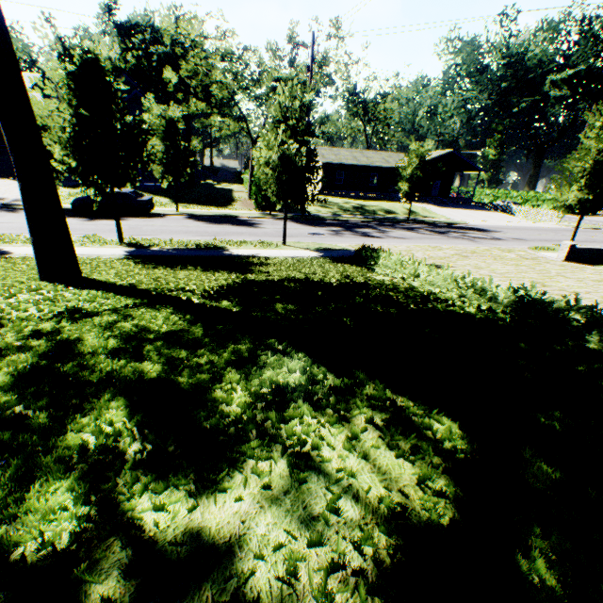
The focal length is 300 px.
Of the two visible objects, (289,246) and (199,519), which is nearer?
(199,519)

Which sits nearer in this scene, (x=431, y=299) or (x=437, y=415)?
(x=437, y=415)

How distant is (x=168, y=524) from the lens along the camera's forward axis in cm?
174

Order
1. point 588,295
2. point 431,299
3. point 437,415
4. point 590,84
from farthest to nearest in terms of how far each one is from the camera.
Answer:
point 590,84 > point 588,295 > point 431,299 > point 437,415

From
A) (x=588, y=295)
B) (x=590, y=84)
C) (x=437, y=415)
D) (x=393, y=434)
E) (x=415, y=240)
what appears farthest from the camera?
(x=590, y=84)

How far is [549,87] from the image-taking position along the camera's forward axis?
61438 millimetres

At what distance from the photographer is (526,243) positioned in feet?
64.5

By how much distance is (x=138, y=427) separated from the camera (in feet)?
7.86

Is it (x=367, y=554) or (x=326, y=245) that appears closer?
(x=367, y=554)

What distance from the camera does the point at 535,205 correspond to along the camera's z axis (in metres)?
51.4

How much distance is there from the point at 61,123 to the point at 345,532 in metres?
14.5

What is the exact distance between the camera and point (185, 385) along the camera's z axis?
2.92 m

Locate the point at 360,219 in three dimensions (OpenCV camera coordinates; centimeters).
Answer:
(502, -702, 2569)

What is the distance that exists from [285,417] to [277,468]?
455 millimetres

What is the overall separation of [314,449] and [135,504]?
47.0 inches

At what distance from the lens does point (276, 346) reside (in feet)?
12.6

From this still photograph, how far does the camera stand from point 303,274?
8625 millimetres

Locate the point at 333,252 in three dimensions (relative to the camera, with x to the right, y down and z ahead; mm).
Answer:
(1409, -2166, 13461)

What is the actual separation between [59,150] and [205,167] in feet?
210

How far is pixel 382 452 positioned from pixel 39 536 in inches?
84.2

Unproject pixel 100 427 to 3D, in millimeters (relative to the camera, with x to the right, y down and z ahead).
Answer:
(-1569, 981, 2352)

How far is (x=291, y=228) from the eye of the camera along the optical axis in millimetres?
19578

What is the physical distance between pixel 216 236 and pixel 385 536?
52.0 feet
